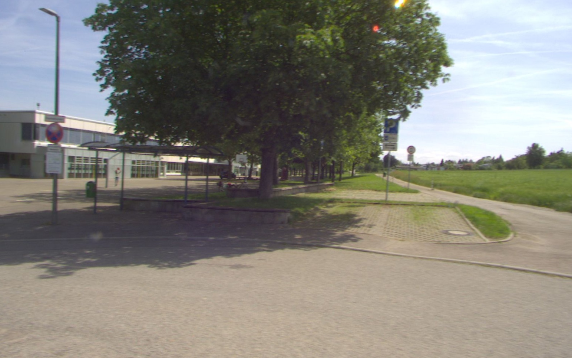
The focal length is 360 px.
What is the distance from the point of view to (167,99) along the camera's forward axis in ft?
33.1

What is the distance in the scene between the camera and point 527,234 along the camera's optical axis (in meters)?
10.1

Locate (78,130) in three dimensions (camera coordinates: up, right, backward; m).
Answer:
(6.53, -28.96, -50.25)

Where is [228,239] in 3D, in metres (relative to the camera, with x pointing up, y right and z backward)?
(-1.42, -1.39, -8.84)

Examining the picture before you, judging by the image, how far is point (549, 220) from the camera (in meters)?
12.4

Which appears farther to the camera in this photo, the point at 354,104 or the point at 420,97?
the point at 354,104

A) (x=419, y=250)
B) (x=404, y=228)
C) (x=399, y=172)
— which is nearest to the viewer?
(x=419, y=250)

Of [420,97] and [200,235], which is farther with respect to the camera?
[420,97]

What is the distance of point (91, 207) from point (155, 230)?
7.58 metres

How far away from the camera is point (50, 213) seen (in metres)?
13.3

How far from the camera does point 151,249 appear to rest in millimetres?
7745

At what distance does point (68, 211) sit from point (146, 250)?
8456 mm

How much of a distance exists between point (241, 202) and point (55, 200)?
1101 centimetres

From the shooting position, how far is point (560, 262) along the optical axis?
6.53 metres

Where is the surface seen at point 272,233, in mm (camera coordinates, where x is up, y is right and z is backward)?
(-1369, -369, -9587)

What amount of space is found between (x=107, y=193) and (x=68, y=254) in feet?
58.5

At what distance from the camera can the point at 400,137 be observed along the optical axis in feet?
49.1

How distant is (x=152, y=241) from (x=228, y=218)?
3023mm

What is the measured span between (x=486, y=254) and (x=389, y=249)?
1865mm

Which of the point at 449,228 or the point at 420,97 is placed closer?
the point at 449,228

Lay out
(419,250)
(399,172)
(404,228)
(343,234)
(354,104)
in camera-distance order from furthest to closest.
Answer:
(399,172) → (354,104) → (404,228) → (343,234) → (419,250)

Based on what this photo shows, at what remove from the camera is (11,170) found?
49.0 metres

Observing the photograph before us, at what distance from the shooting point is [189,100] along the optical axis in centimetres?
1115
